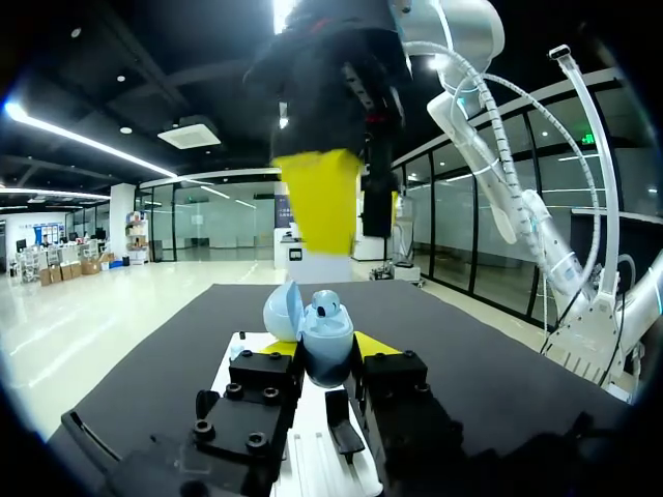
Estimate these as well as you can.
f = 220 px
<question>Any idea how far the case at pixel 326,347 is from pixel 431,244?</question>
<answer>About 3.64m.</answer>
<question>If I drew a straight line from pixel 493,369 to pixel 334,266, how long would it be?</question>
<answer>My estimate is 2.37m.</answer>
<question>From the camera, how far is the case at pixel 326,347?</question>
<answer>0.10m.</answer>
<question>Looking at this photo, what's the depth of pixel 439,145?</question>
<answer>Around 2.82m.</answer>
<question>I'd like the distance from the camera to pixel 493,369.</question>
<answer>Looks like 0.21m.</answer>
